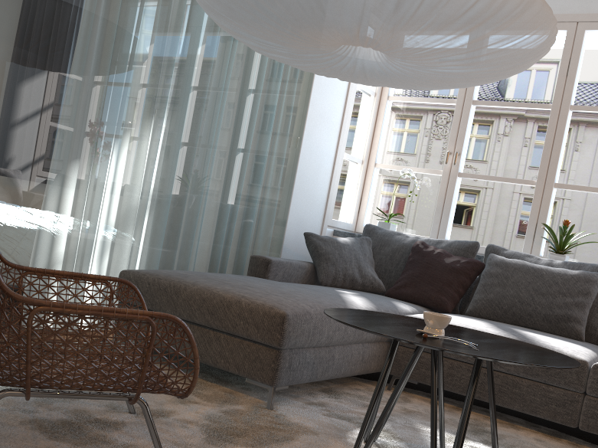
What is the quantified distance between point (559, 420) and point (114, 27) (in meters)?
2.69

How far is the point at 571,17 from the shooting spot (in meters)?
4.65

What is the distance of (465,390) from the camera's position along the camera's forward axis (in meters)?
3.19

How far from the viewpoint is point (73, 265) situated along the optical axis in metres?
3.18

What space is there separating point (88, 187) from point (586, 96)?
2387 inches

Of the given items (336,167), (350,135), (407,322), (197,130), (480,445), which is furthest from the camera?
(350,135)

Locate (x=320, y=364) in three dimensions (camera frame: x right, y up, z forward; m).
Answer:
(0.09, -0.61, 2.90)

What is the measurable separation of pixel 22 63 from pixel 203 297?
121 centimetres

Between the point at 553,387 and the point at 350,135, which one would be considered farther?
the point at 350,135

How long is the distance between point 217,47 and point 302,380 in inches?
76.7

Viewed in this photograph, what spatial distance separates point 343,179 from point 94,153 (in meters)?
61.8

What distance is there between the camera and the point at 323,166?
4847mm

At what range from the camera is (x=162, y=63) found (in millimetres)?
3473

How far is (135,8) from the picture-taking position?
129 inches

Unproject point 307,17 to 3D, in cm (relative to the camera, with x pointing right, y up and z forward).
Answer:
(3, 72, 243)

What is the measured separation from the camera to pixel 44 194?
3.00 metres

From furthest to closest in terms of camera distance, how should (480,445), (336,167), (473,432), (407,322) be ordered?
1. (336,167)
2. (473,432)
3. (480,445)
4. (407,322)

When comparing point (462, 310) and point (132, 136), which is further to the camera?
point (462, 310)

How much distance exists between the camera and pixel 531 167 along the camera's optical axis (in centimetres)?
5964

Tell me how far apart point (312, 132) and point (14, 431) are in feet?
10.4

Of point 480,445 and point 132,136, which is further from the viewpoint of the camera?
point 132,136

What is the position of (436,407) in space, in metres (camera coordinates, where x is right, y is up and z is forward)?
(0.42, -0.56, 2.04)

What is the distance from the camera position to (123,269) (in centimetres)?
344
